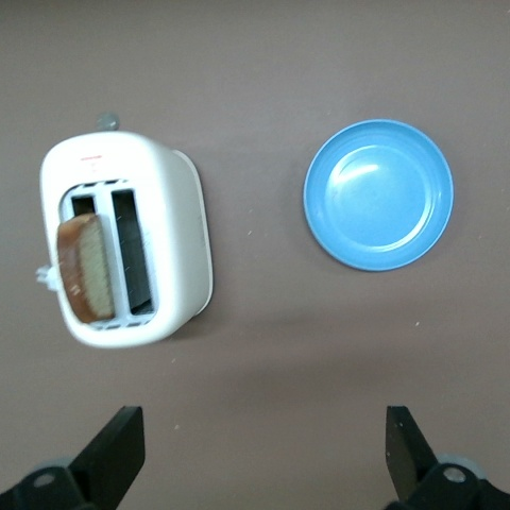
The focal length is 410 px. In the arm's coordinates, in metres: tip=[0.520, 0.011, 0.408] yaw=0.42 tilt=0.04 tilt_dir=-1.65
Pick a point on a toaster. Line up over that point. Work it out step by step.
Toaster: pixel (124, 249)
Going straight down, the gripper lands at: (290, 267)
Error right in the image ≈ -0.171 m
Error up in the image ≈ 0.044 m
Image right, in the arm's axes = (cos(yaw), sin(yaw)) = (cos(0.42), sin(0.42)) = (0.913, 0.408)
Image up, in the arm's axes = (-sin(yaw), cos(yaw)) = (-0.408, 0.913)
Move = error right × image right + error up × image up = -0.171 × (0.913, 0.408) + 0.044 × (-0.408, 0.913) = (-0.174, -0.030) m
New position = tip + move = (0.520, 0.011) + (-0.174, -0.030) = (0.346, -0.019) m
Length of the move = √((-0.174)² + (-0.030)²) = 0.177 m
Already lined up (within 0.02 m)? 0.177 ≥ 0.02, so no
